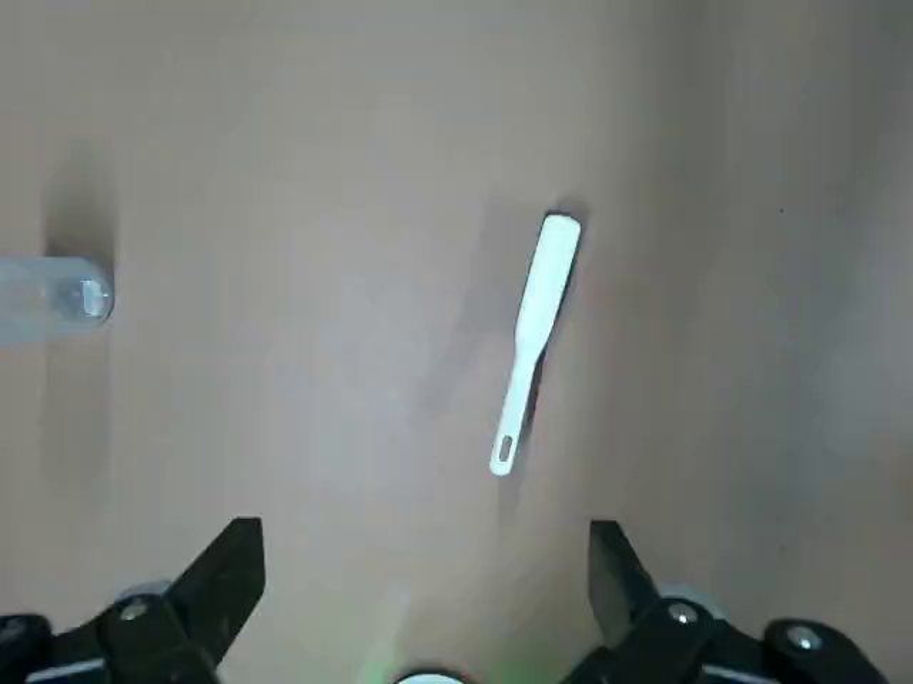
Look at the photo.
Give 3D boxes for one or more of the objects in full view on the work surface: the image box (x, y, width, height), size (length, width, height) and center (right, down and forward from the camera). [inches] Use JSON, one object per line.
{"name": "white plastic spatula", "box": [489, 214, 92, 262], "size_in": [10.6, 1.6, 3.0], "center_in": [3.1, 0.0, 23.5]}

